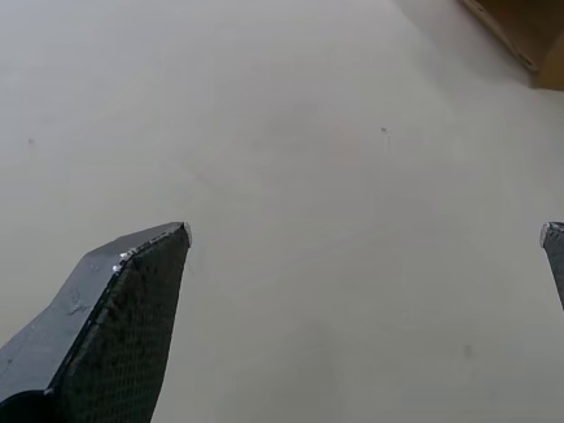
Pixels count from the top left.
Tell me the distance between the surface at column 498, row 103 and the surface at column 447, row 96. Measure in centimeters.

They're about 2.1 centimeters apart.

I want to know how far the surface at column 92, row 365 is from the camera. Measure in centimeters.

The depth is 6.4 centimeters.

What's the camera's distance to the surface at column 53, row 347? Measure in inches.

Depth: 2.5 inches.

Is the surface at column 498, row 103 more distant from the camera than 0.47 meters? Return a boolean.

false

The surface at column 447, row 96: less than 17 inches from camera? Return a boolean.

true

